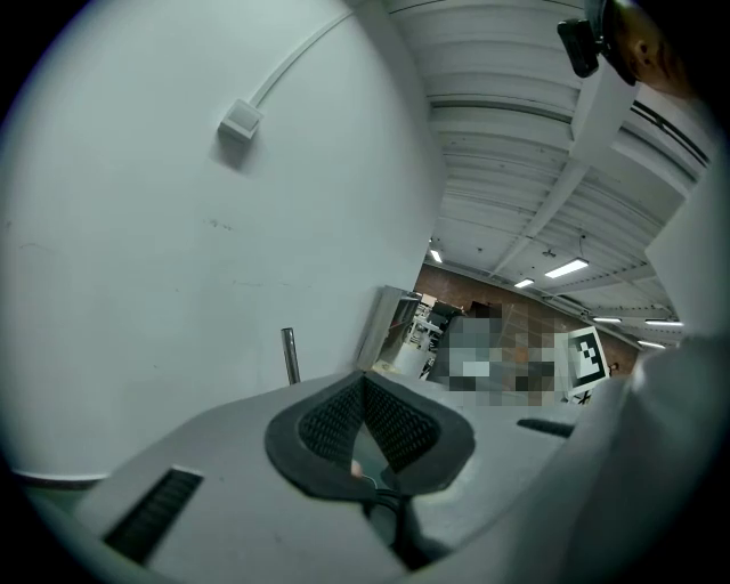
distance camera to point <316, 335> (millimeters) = 829
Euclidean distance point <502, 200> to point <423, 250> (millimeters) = 1394
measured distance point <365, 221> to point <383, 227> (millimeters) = 198
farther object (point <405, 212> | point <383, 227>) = point <405, 212>
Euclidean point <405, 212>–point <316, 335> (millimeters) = 1030
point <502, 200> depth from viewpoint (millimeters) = 1769
